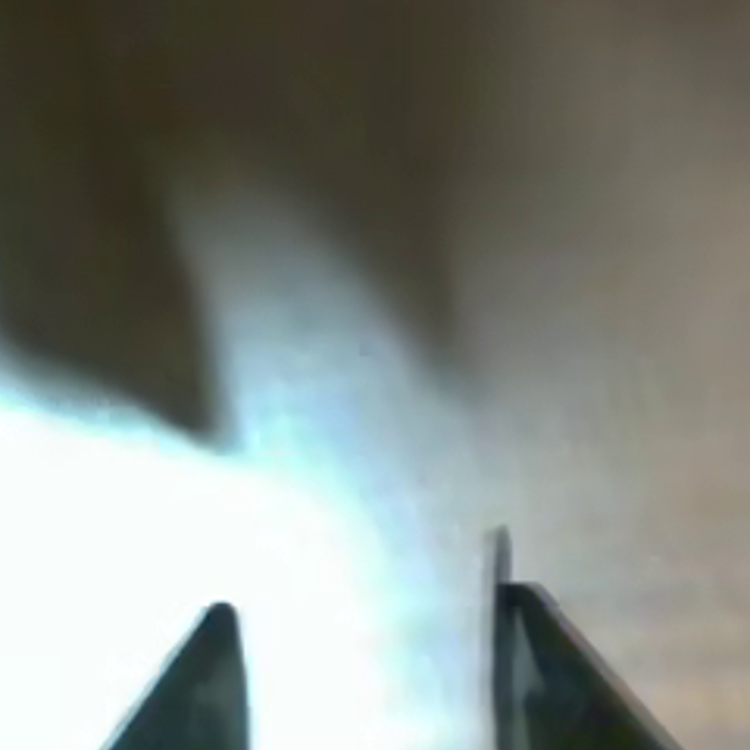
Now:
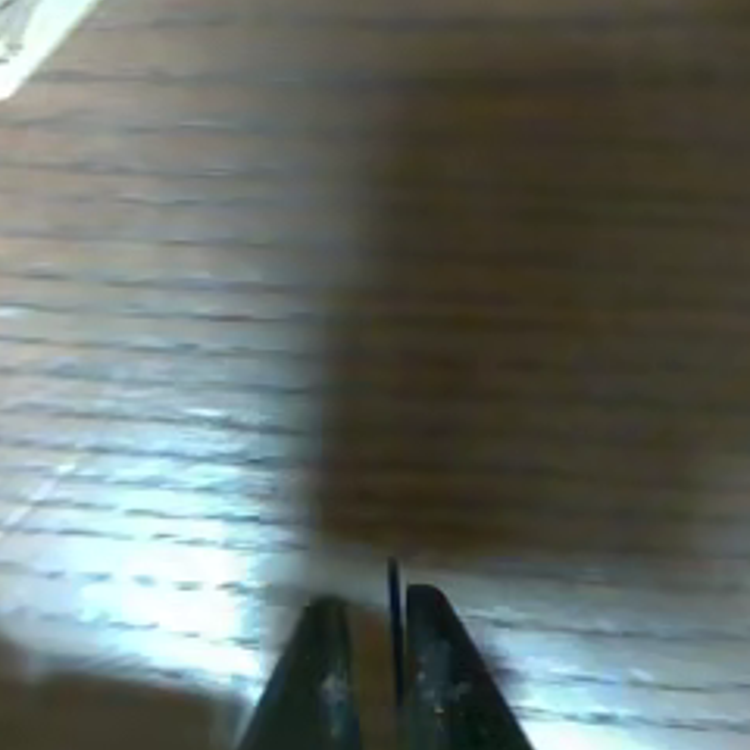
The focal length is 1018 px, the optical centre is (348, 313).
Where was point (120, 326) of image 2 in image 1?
out of view
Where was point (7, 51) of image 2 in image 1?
out of view
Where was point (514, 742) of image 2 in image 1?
on the gripper
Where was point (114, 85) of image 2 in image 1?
out of view
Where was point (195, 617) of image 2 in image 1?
out of view
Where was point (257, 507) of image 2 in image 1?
out of view
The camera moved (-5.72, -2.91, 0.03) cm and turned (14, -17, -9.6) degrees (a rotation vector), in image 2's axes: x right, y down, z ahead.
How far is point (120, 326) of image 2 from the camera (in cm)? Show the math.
Match in image 1: out of view, so can't triangulate
Depth ~ 11.2 cm
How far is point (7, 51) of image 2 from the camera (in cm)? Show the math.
Match in image 1: out of view, so can't triangulate
Depth ~ 10.1 cm
